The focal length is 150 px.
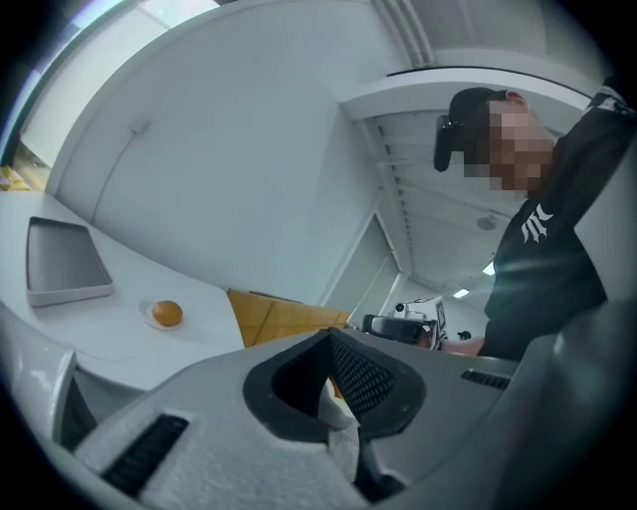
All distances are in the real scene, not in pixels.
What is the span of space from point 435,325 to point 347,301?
272.8cm

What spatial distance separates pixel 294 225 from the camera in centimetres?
118.2

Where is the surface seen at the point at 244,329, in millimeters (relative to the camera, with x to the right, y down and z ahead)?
(-588, 573, 1013)

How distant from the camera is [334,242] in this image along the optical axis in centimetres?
161.5

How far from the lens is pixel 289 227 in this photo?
3.790ft

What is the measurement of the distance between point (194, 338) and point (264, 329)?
91.9cm

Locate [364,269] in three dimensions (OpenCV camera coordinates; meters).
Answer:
(0.837, 0.284, 2.810)

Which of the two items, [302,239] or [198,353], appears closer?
[198,353]

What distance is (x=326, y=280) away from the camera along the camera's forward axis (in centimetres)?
175.3

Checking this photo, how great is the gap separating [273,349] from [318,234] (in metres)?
1.355

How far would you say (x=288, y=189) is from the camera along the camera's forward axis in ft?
3.390

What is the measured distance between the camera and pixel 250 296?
39.50 inches

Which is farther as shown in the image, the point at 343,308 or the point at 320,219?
the point at 343,308

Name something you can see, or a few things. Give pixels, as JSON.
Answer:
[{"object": "food", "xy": [166, 313]}]

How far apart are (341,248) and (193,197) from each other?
146.4 centimetres

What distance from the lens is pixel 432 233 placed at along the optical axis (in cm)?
240.6

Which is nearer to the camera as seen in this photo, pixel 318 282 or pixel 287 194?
pixel 287 194

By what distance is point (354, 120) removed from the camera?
1.113 m
